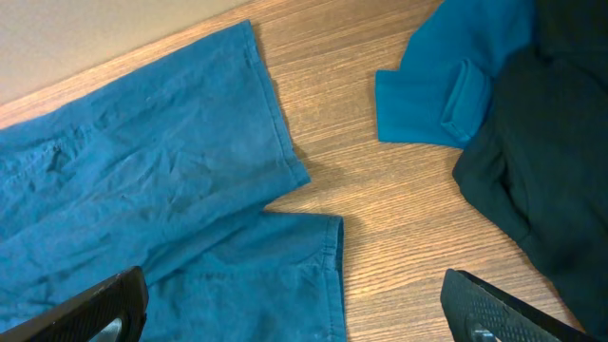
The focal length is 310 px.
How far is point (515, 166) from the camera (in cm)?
25.4
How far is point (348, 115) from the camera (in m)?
0.329
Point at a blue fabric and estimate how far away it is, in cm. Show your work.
Pixel: (433, 95)
Endpoints: (409, 42), (491, 91)
Size in pixels = √((491 - 409)² + (91 - 42)²) = 96 px
Real size ≈ 9.7 cm
Distance = focal length × real size / size in pixels = 310 × 9.7 / 96 = 31.3 cm
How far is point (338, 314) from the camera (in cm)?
26.7
